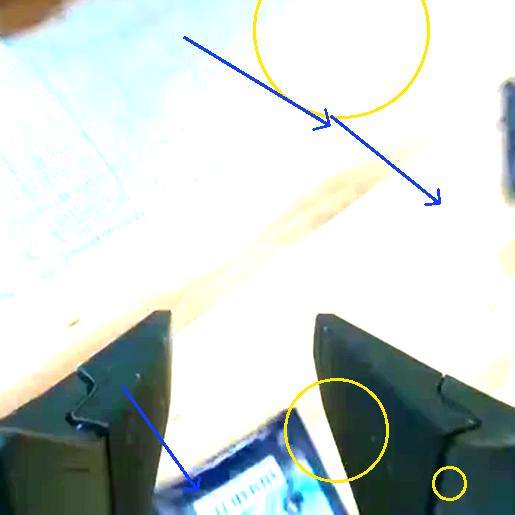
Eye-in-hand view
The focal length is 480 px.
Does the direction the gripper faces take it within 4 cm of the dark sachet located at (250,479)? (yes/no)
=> no
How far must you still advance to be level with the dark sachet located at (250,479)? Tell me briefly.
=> Around 3.3 cm to go.
